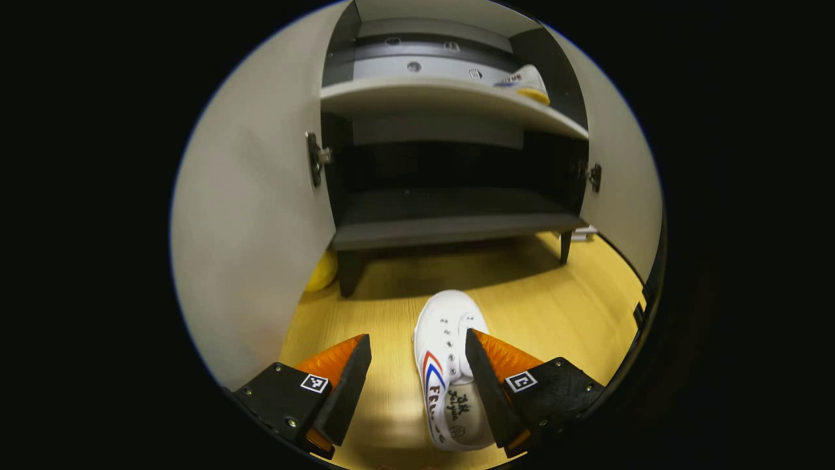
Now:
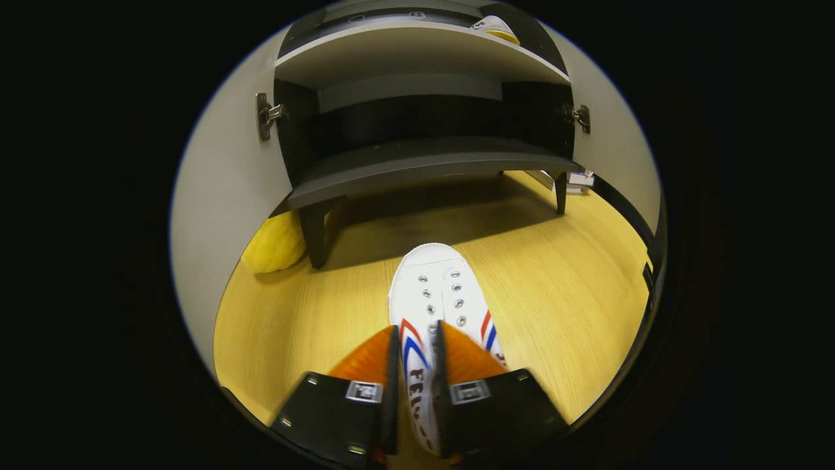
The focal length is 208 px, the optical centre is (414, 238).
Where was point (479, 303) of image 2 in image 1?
hidden
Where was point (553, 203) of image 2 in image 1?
[557, 253]
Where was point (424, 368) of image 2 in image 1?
[441, 385]
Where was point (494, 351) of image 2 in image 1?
hidden
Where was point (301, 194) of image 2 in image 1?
[344, 240]
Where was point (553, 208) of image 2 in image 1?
[557, 257]
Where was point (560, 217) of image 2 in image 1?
[561, 267]
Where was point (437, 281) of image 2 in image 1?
[455, 323]
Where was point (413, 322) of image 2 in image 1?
[435, 353]
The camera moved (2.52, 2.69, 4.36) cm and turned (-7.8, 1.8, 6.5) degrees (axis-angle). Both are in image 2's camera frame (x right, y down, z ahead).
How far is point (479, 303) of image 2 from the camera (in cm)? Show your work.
In image 1: hidden, so can't triangulate
Depth by eye ~ 14.9 cm
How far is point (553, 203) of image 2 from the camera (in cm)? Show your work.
In image 1: (557, 253)
Lens distortion: too large to triangulate
Depth by eye ~ 32.8 cm
